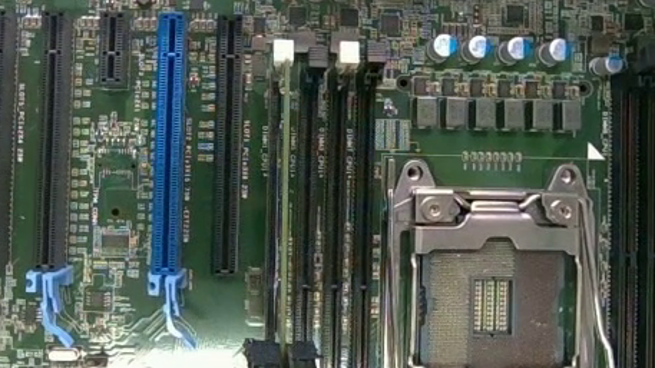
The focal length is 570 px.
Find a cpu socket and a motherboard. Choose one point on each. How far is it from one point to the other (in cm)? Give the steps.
Cpu socket: pixel (495, 337), depth ≈ 20.0 cm
Motherboard: pixel (199, 132), depth ≈ 20.3 cm
Difference in the image plane ≈ 12.8 cm
Depth difference = 20.3 - 20.0 = 0.3 cm
Distance = √(difference in the image plane² + depth difference²) = √(12.8² + 0.3²) = 12.8 cm
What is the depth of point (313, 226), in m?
0.20
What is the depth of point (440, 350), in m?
0.20
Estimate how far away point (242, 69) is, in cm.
20.3
